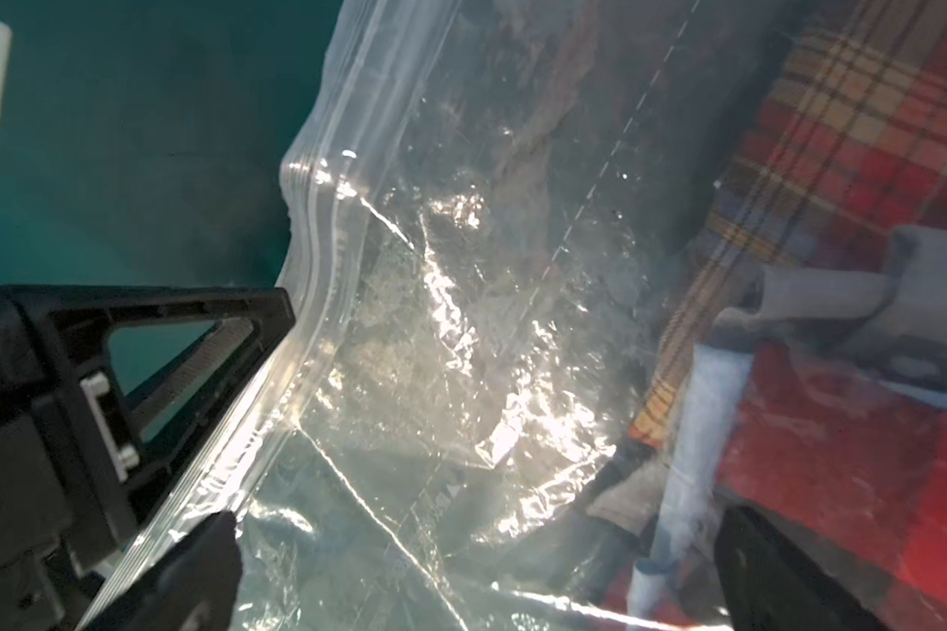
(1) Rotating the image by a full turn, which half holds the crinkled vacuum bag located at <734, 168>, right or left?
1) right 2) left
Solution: 1
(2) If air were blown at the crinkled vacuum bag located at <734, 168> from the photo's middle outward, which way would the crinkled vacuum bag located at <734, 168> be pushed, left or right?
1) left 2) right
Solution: 2
